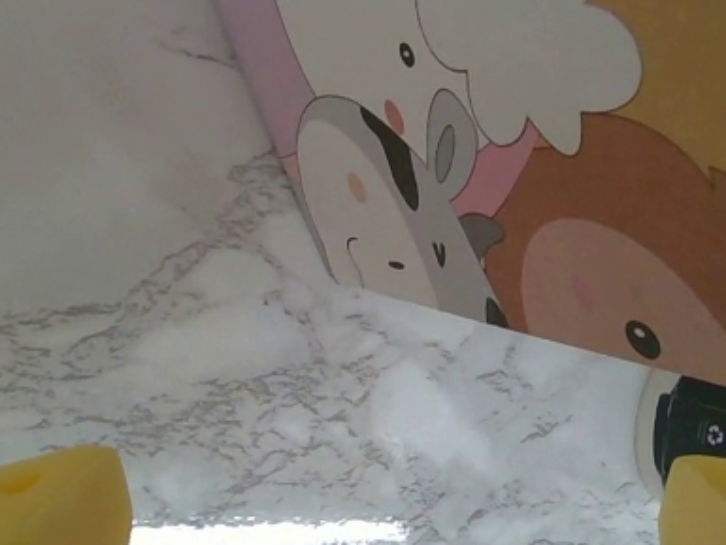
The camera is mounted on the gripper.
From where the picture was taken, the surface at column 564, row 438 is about 0.20 m away.
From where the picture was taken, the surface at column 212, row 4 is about 0.14 m away.
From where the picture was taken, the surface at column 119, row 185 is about 0.14 m away.
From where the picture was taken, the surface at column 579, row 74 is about 0.07 m away.
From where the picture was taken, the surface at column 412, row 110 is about 0.11 m away.
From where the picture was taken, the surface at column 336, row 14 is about 0.11 m away.
